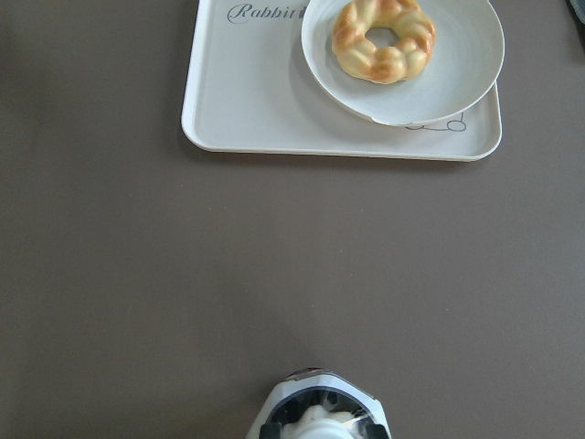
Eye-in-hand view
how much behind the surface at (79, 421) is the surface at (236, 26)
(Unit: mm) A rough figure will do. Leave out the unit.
118

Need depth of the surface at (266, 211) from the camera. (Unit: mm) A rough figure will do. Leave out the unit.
391

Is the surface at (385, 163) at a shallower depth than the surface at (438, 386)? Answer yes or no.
no

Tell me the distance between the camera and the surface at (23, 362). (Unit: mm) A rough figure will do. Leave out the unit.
353

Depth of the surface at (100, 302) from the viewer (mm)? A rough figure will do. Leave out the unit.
368

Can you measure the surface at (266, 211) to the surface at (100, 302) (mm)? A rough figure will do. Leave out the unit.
165

